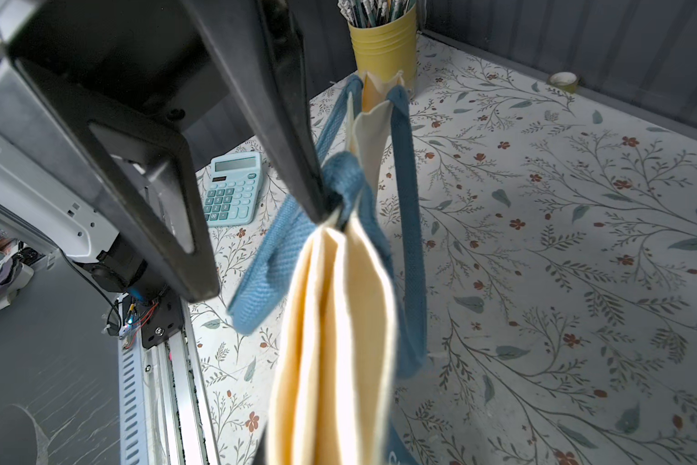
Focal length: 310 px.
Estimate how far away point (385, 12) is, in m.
0.493
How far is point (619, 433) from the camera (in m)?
0.272
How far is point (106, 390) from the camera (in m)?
0.466
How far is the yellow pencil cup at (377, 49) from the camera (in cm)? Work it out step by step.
True size ≈ 10.8 cm
Edge pixels: (353, 50), (416, 49)
Apparent size = √((416 - 353)² + (50 - 49)²) = 63 px
Distance from the camera = focal length × true size / apparent size = 310 × 10.8 / 63 = 53.1 cm
